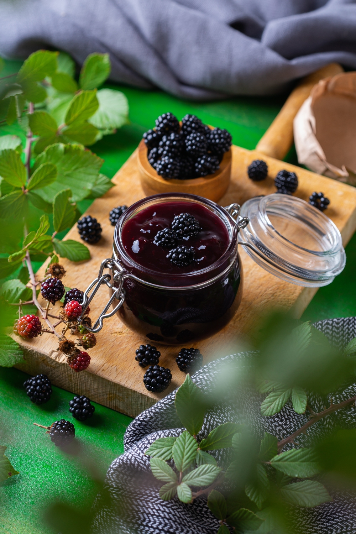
need width of the pile of blackberries in bowl seen at (186, 147) 0.071 m
Looking at the picture, what's the actual width of the blackberry jam in jar seen at (171, 282)? 0.084 m
Would you mind estimating how wide the metal wire bail clasp seen at (115, 295) is? 0.026 m
Tell me how far into the scene the metal wire bail clasp seen at (115, 295) sits, measured from the camera. 0.493 m
The small wooden bowl seen at (189, 186): how long? 0.075 m
